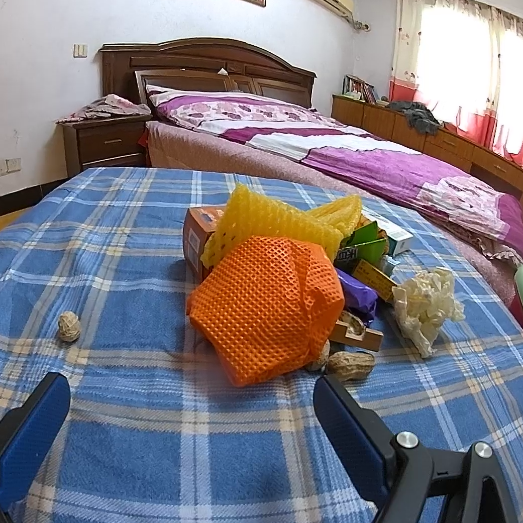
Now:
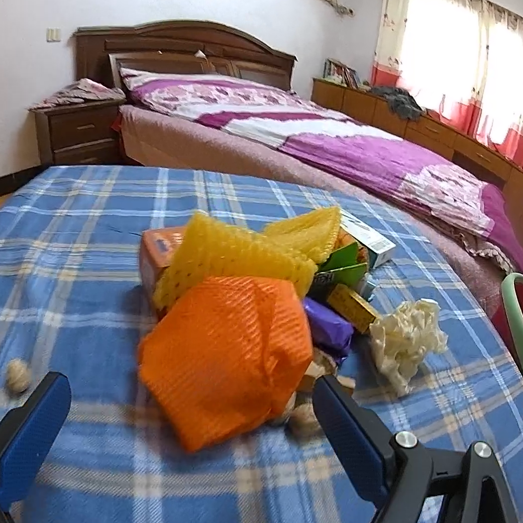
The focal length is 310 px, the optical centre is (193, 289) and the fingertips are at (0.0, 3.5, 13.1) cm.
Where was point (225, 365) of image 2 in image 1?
[269, 304]
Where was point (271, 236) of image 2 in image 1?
[301, 212]
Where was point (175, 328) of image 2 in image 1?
[222, 277]
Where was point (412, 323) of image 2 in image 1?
[429, 284]
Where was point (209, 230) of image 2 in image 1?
[250, 199]
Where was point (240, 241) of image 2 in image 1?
[277, 209]
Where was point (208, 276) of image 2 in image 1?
[250, 236]
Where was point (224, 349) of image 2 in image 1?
[267, 291]
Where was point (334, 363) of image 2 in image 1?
[362, 324]
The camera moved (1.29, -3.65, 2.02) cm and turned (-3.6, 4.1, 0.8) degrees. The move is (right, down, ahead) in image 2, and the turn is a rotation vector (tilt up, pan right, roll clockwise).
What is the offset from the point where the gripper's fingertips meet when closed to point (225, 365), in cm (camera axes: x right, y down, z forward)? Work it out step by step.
Match in image 1: (269, 304)
Lens distortion: small
With the camera's turn undone = (269, 304) rotated by (3.6, -4.1, -0.8) degrees = (246, 284)
Disparity in y = 284 - 365 = -81 px
Pixels from centre = 284 - 289 = -5 px
Depth = (focal length * move down - pixels from centre * move ahead) / disparity = (310 * (-3.65) - (-5) * 2.02) / (-81) = (-1131.5 - (-10.1)) / (-81) = -1121.4 / (-81) = 13.8 cm
Right of the camera = (x - centre x) * depth / focal length = (225 - 193) * 13.8 / 310 = 1.4 cm
Down from the camera = (y - centre y) * depth / focal length = (365 - 289) * 13.8 / 310 = 3.4 cm
Offset = (right, down, depth) - fingertips = (1.4, 3.4, 13.8) - (0.0, 3.5, 13.1) = (1.4, -0.1, 0.7) cm
Between the fingers? maybe
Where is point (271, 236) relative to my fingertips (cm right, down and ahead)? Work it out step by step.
Match in image 1: (301, 212)
Lens distortion: too large to triangulate
Depth ~ 25.0 cm
Right of the camera ~ 6.5 cm
Down from the camera ~ -4.4 cm
Offset = (right, down, depth) - fingertips = (6.5, -4.4, 25.0) - (0.0, 3.5, 13.1) = (6.5, -7.9, 11.9) cm
Between the fingers? no
